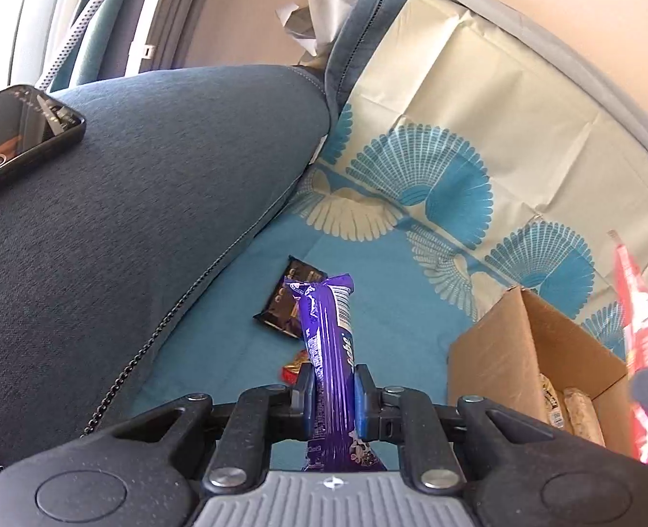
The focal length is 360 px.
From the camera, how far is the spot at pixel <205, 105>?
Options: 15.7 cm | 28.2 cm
28.2 cm
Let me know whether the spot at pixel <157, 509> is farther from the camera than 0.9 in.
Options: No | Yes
Yes
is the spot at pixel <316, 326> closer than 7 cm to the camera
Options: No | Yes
No
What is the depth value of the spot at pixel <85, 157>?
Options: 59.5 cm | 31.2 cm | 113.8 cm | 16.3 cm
16.3 cm
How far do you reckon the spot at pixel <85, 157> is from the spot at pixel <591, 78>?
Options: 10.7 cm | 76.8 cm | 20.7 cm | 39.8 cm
76.8 cm
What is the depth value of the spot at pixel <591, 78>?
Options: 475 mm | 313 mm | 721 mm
475 mm
